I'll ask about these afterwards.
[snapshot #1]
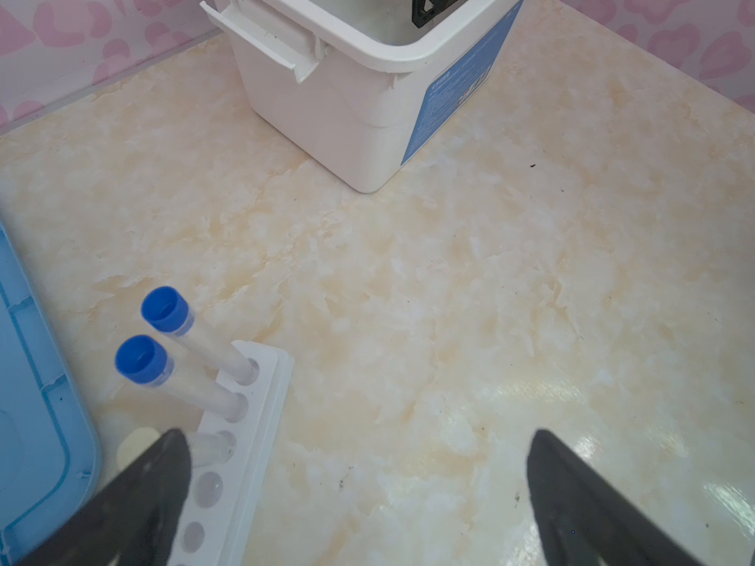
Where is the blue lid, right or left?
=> Left
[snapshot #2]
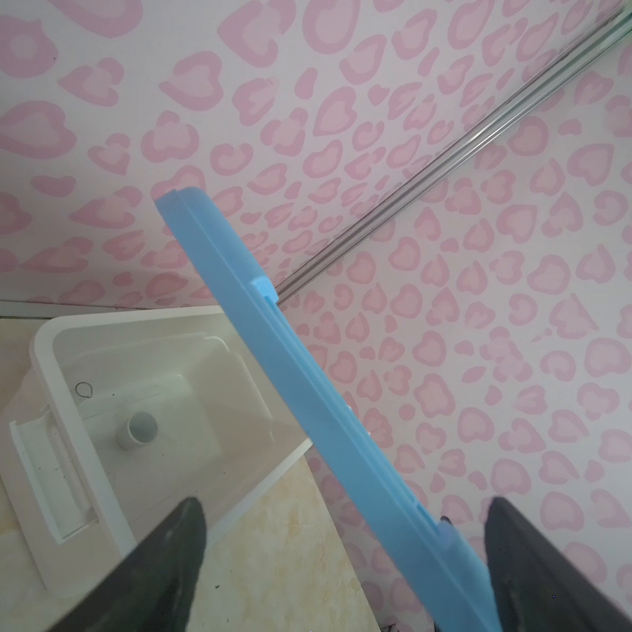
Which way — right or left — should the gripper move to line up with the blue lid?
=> Right
